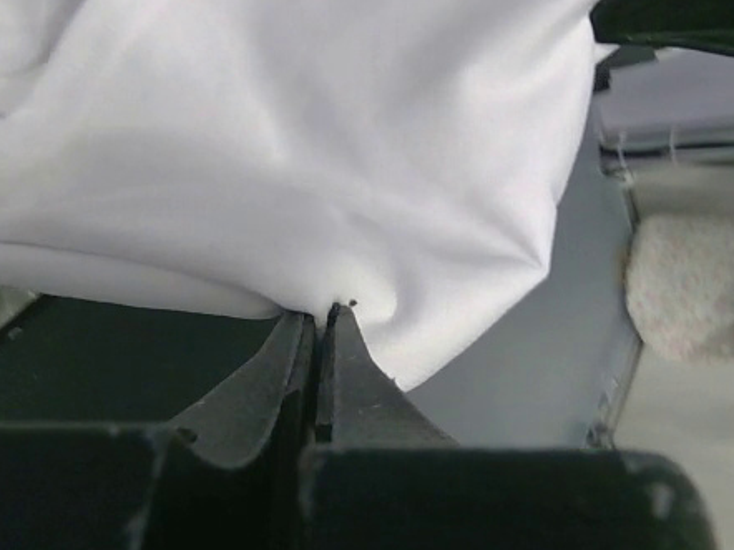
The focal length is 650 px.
Prompt: Give me the range from the camera to point column 226, row 412. Answer in a sentence.
Response: It's 8.5 cm away.

Prompt: What distance separates point column 555, row 397 from the camera? Answer in a sentence.
Response: I'd say 65.4 cm.

Prompt: At what distance from the camera does point column 447, row 147 appear? Tell me briefly.
Response: About 18.0 cm from the camera.

Prompt: distance camera point column 530, row 251
Answer in a sentence.
Response: I'd estimate 18.3 cm.

Prompt: What's the z-distance of point column 485, row 276 from the camera? Tell me briefly.
Response: 17.7 cm, roughly.

Prompt: Estimate depth: point column 460, row 150. Tell me briefly.
Response: 18.0 cm or so.

